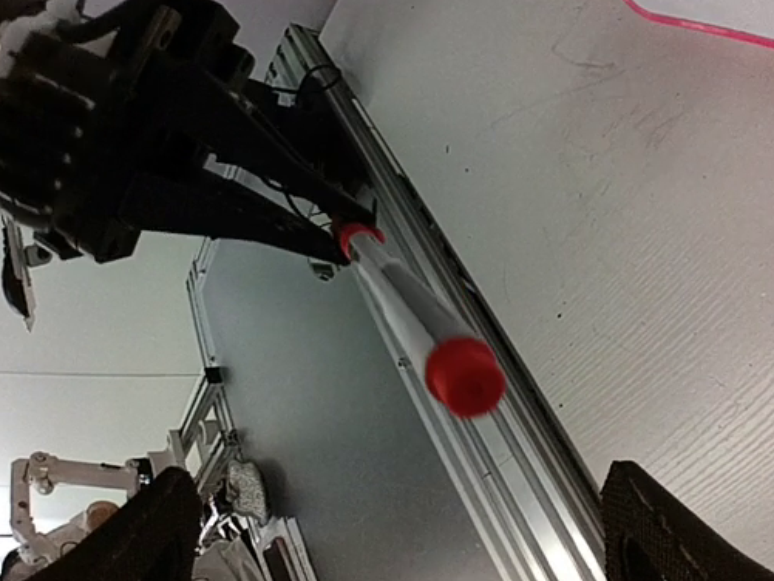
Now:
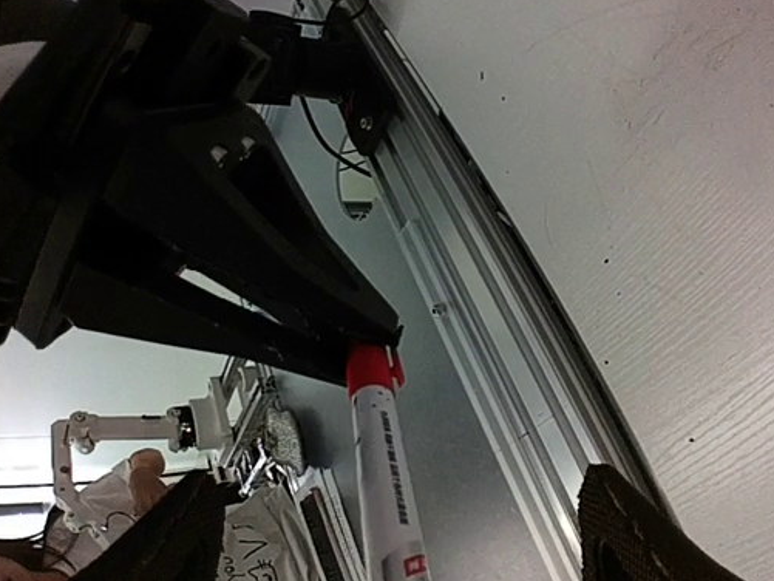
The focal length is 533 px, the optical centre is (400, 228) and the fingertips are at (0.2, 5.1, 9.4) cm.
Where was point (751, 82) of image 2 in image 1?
[687, 157]
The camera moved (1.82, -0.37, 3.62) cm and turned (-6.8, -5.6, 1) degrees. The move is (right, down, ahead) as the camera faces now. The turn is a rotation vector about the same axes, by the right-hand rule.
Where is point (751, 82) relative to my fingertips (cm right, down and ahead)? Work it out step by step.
In image 1: (687, 157)
Lens distortion: too large to triangulate
Estimated depth ~ 22.3 cm
Right of the camera ~ 17.8 cm
Down from the camera ~ -7.4 cm
Offset = (right, down, depth) - fingertips = (17.8, -7.4, 22.3) - (0.2, 5.1, 9.4) = (17.6, -12.5, 12.9) cm
Would closing now pinch that exact spot? no
